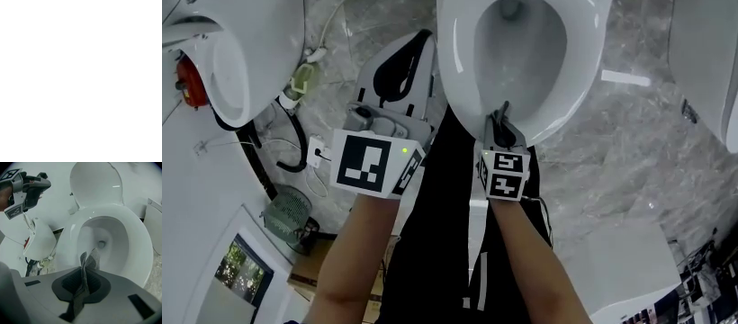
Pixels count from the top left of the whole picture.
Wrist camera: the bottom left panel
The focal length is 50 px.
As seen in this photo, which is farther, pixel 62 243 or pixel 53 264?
pixel 53 264

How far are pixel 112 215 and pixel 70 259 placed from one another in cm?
30.4

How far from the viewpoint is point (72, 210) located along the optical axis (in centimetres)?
69.6

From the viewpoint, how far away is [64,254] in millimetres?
158

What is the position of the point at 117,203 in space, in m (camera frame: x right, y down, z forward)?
(0.247, -0.271, 0.225)

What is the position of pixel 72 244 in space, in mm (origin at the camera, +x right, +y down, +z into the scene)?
(-33, 4, 189)

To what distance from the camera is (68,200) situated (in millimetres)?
578

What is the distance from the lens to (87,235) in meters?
0.372

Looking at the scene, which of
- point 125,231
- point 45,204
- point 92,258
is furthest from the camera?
point 45,204

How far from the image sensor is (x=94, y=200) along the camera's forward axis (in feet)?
0.936

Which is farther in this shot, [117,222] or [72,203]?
[72,203]

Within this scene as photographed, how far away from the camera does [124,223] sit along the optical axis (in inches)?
6.50

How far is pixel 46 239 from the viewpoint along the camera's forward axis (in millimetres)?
751

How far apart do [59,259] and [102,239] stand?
401 millimetres

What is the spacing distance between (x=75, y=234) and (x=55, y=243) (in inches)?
36.39

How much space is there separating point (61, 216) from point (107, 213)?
2.807 ft

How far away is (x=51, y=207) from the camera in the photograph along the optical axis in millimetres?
673
